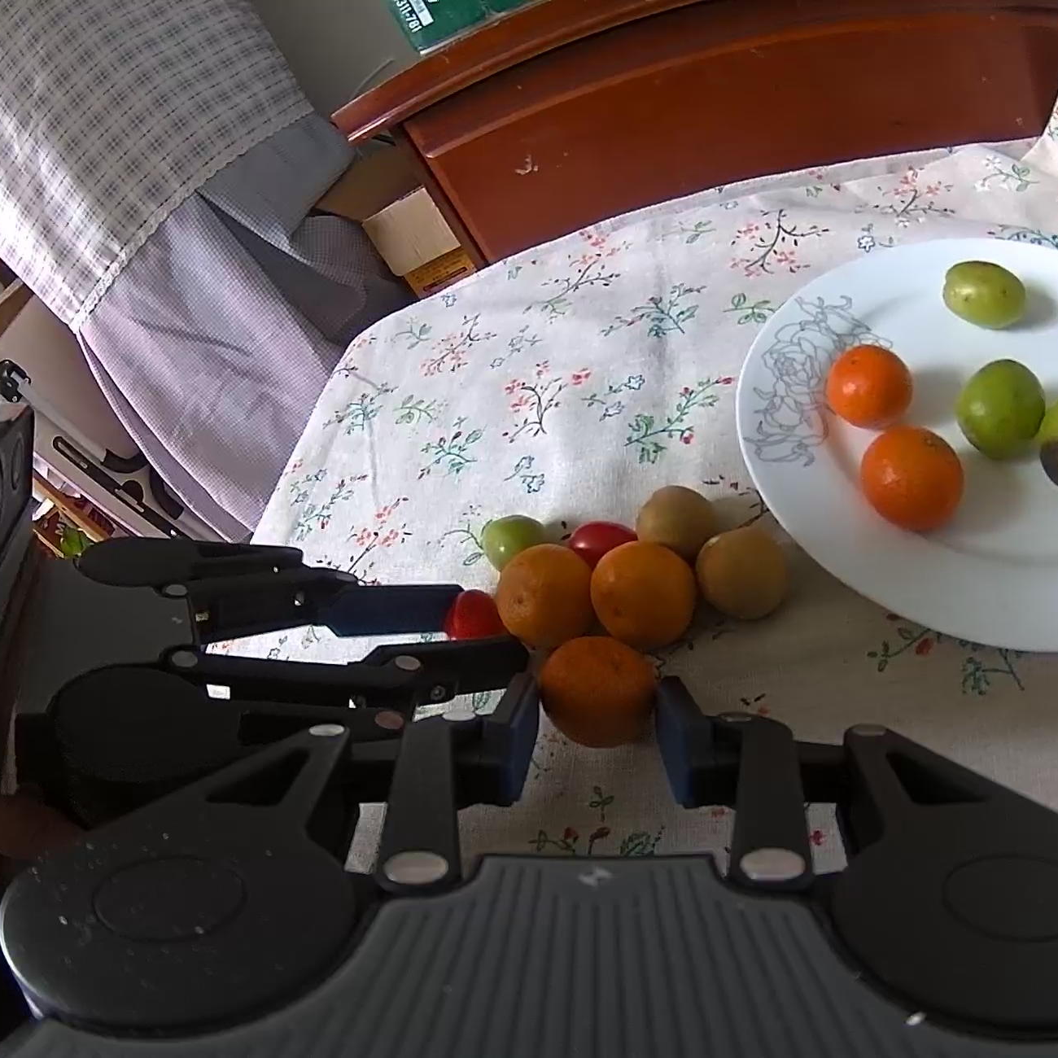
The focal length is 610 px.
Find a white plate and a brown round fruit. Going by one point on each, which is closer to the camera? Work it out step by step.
White plate: at (1033, 563), depth: about 14.5 cm
Brown round fruit: at (739, 563), depth: about 17.1 cm
Compare the depths: 14.5 < 17.1
Closer to the camera: white plate
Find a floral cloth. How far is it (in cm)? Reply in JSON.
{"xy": [562, 383], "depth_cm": 29.3}
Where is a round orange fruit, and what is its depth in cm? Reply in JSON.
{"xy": [911, 475], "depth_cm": 15.7}
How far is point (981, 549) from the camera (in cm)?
15.6
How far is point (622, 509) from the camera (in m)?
0.232
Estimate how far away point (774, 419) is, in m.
0.209
